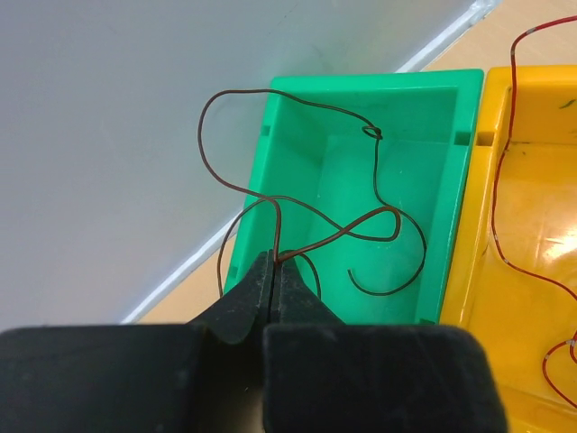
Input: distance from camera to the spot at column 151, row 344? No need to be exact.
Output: About 3 cm.
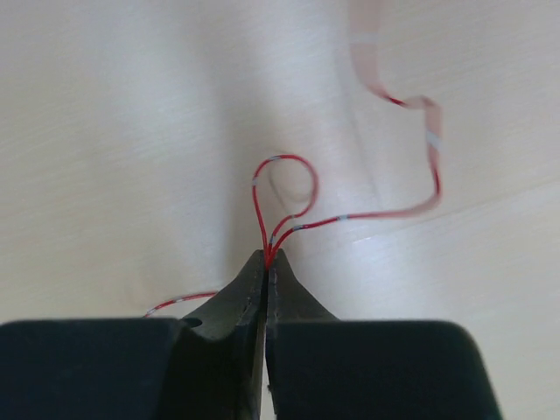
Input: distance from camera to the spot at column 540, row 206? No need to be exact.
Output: About 16 cm.
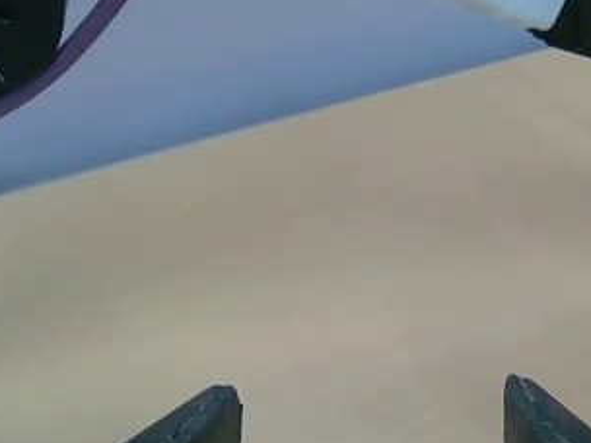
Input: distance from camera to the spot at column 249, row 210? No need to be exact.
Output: About 61 cm.
